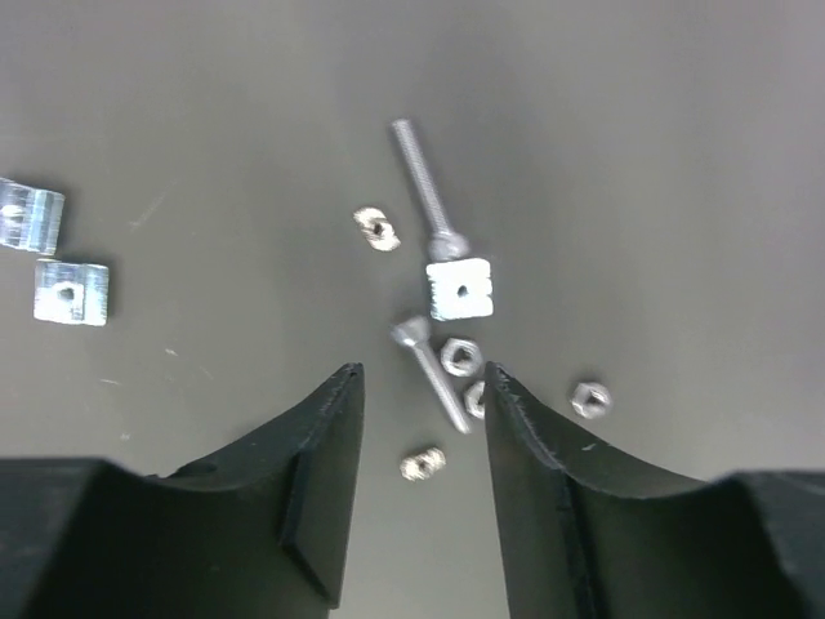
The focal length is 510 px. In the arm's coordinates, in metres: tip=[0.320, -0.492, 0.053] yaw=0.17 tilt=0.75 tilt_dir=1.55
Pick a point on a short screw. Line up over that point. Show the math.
Short screw: at (432, 377)
Going straight down, the gripper lands at: (408, 351)
Gap right in the picture ≈ 0.009 m
Gap up in the picture ≈ -0.010 m
Picture right, in the arm's axes = (cos(yaw), sin(yaw)) = (cos(0.17), sin(0.17)) = (0.986, 0.169)
Picture up, in the arm's axes = (-sin(yaw), cos(yaw)) = (-0.169, 0.986)
Move = gap right × picture right + gap up × picture up = 0.009 × (0.986, 0.169) + (-0.010) × (-0.169, 0.986) = (0.011, -0.008) m
Target = tip + move = (0.320, -0.492) + (0.011, -0.008) = (0.331, -0.500) m
Length of the move = √(0.011² + (-0.008)²) = 0.014 m
Lined up before the move (within 0.02 m)? 0.014 < 0.02, so yes
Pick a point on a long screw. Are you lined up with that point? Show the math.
Long screw: at (424, 181)
Going straight down, the gripper lands at: (408, 351)
Gap right in the picture ≈ 0.005 m
Gap up in the picture ≈ 0.059 m
Picture right, in the arm's axes = (cos(yaw), sin(yaw)) = (cos(0.17), sin(0.17)) = (0.986, 0.169)
Picture up, in the arm's axes = (-sin(yaw), cos(yaw)) = (-0.169, 0.986)
Move = gap right × picture right + gap up × picture up = 0.005 × (0.986, 0.169) + 0.059 × (-0.169, 0.986) = (-0.005, 0.059) m
Target = tip + move = (0.320, -0.492) + (-0.005, 0.059) = (0.315, -0.433) m
Length of the move = √((-0.005)² + 0.059²) = 0.059 m
Lined up (within 0.02 m)? 0.059 ≥ 0.02, so no
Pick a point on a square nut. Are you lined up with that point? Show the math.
Square nut: at (460, 290)
Going straight down, the gripper lands at: (408, 351)
Gap right in the picture ≈ 0.018 m
Gap up in the picture ≈ 0.022 m
Picture right, in the arm's axes = (cos(yaw), sin(yaw)) = (cos(0.17), sin(0.17)) = (0.986, 0.169)
Picture up, in the arm's axes = (-sin(yaw), cos(yaw)) = (-0.169, 0.986)
Move = gap right × picture right + gap up × picture up = 0.018 × (0.986, 0.169) + 0.022 × (-0.169, 0.986) = (0.014, 0.025) m
Target = tip + move = (0.320, -0.492) + (0.014, 0.025) = (0.334, -0.467) m
Length of the move = √(0.014² + 0.025²) = 0.029 m
Lined up (within 0.02 m)? 0.029 ≥ 0.02, so no
